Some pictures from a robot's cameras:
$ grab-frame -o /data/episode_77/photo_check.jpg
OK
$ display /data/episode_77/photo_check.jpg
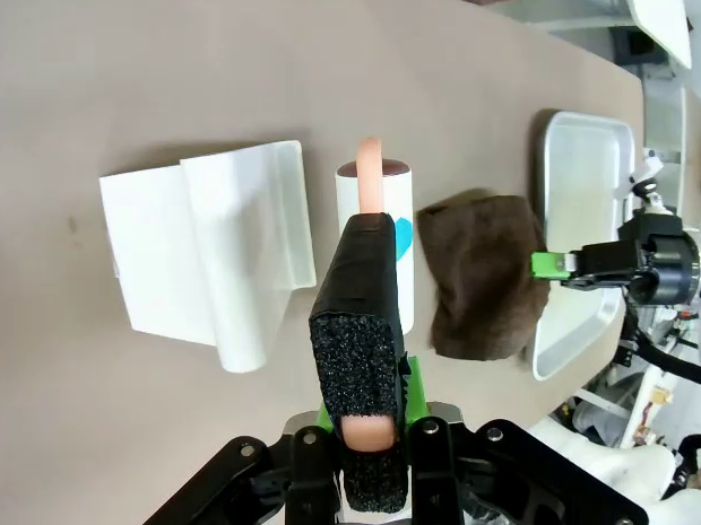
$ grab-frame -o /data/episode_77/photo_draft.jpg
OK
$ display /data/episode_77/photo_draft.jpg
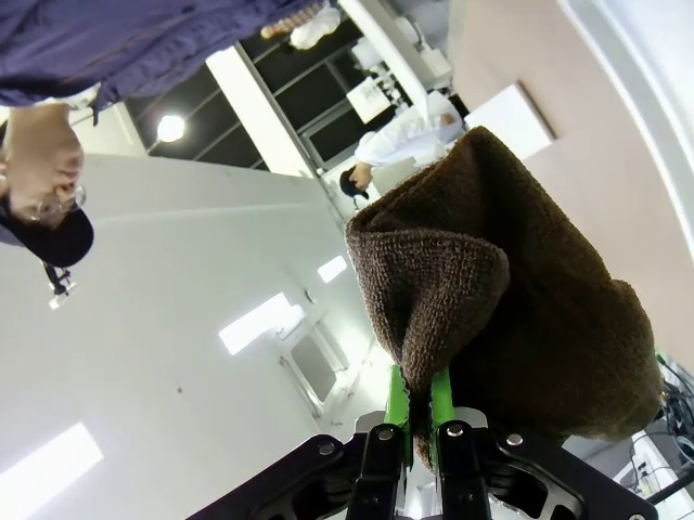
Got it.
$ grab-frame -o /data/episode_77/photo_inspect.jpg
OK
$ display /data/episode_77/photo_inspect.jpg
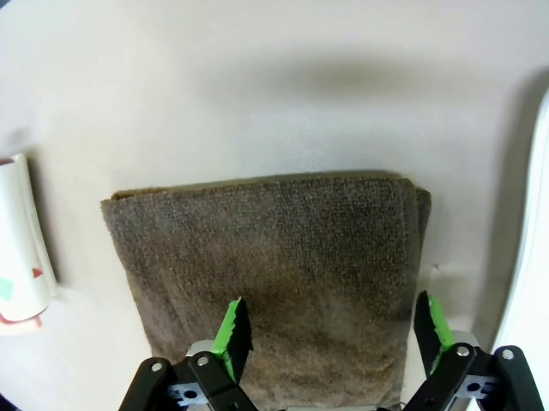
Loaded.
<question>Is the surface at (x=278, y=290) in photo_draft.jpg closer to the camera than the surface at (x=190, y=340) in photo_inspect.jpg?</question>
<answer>No</answer>
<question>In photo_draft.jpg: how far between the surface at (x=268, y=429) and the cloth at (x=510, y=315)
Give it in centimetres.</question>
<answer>247.9</answer>
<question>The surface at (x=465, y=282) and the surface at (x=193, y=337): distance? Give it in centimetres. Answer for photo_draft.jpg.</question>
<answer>235.5</answer>
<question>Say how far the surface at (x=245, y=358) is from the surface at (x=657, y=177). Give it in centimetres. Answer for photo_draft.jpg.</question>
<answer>254.4</answer>
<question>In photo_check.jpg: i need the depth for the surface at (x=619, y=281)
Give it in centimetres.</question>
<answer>31.4</answer>
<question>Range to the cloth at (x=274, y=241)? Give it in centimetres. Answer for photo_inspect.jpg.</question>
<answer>13.9</answer>
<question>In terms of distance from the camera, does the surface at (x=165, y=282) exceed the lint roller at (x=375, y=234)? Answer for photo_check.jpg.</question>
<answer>Yes</answer>
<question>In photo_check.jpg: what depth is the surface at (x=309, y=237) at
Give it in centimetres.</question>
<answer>28.7</answer>
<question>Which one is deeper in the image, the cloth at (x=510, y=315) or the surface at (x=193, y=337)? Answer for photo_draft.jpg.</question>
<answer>surface at (x=193, y=337)</answer>
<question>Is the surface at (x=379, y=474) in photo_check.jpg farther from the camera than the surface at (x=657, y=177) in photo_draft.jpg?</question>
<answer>No</answer>
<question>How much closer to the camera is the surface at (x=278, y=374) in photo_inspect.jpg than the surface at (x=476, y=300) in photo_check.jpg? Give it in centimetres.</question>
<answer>22.5</answer>
